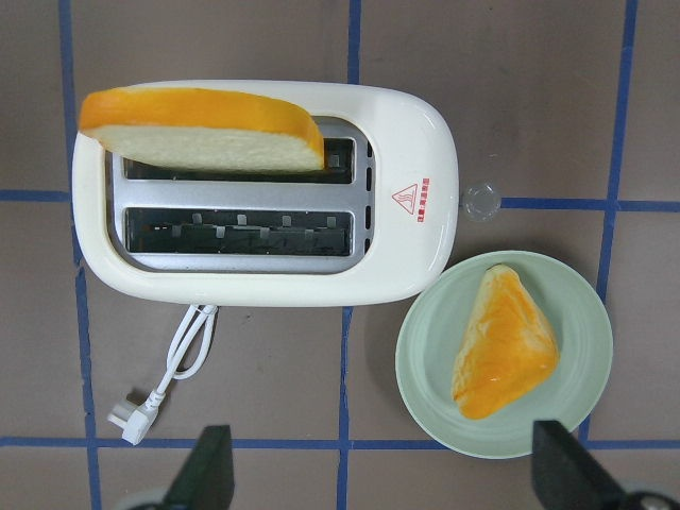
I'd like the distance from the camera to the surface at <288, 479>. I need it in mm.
489 millimetres

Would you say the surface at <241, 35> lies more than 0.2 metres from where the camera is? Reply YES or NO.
YES

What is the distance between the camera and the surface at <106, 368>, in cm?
46.6 centimetres

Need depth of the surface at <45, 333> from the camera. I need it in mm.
459 millimetres

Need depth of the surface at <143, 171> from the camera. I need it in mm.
283 millimetres

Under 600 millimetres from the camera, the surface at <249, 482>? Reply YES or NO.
YES

